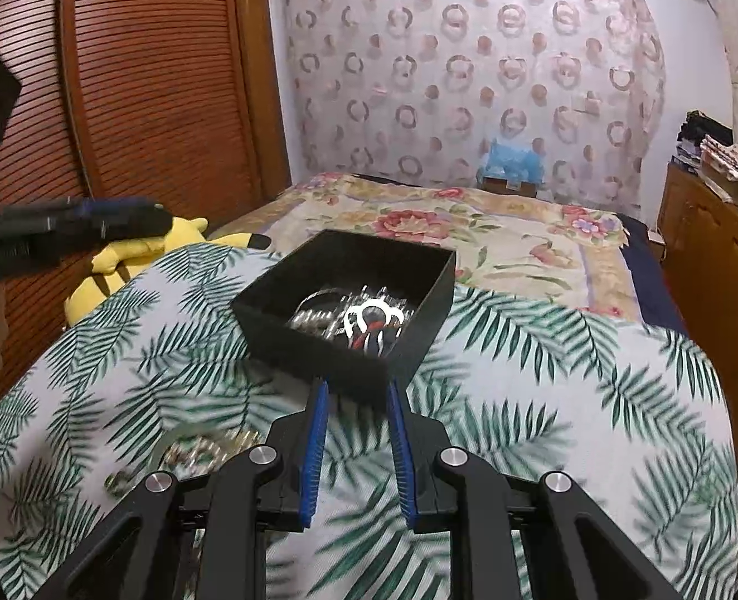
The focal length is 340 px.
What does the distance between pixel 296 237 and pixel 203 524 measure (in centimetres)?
104.8

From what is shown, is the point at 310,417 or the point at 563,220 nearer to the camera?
the point at 310,417

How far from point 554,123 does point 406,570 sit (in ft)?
6.810

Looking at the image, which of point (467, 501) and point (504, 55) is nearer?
point (467, 501)

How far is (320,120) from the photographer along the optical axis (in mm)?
2073

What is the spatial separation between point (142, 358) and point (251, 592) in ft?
1.003

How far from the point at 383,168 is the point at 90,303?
6.301 feet

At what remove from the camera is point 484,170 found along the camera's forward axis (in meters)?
1.817

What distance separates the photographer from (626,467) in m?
0.153

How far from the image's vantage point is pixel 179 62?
0.824m

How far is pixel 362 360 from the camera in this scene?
7.47 inches

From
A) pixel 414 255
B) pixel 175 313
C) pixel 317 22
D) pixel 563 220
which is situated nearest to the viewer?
pixel 414 255

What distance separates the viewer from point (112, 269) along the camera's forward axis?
23.49 inches

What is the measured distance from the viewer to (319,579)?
0.130 m

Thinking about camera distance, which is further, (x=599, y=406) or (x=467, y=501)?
(x=599, y=406)

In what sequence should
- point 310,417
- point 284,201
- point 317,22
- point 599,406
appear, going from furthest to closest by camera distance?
point 317,22 → point 284,201 → point 599,406 → point 310,417

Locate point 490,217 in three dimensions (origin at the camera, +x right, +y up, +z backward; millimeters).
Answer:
(431, 294, -1143)

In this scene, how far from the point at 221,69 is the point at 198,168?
414 millimetres

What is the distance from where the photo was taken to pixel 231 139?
116.1 centimetres

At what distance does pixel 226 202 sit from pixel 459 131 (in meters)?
1.373

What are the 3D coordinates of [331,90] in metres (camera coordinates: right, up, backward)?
(-0.232, 1.355, -1.918)

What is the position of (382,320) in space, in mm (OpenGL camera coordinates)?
(11, -16, -266)

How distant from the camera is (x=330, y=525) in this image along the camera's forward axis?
157mm
